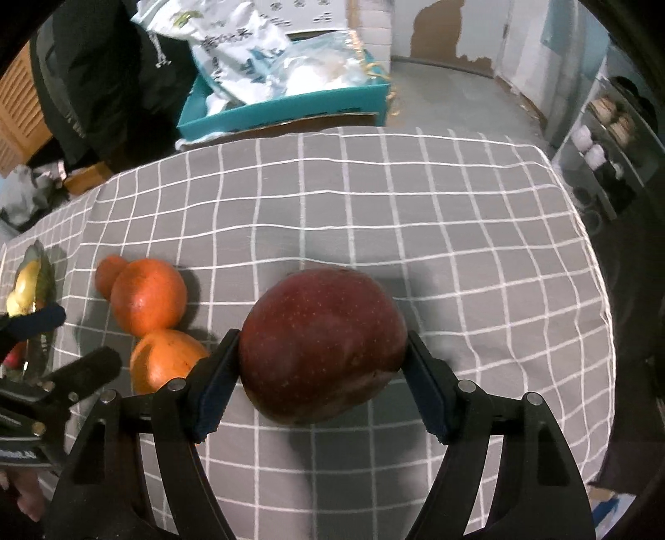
Point x=272, y=290 is less than 0.065 m from camera, true? True or false? False
Point x=349, y=127 is less than 0.1 m from camera, true? True or false? False
Point x=139, y=93 is less than 0.16 m from camera, true? True or false? False
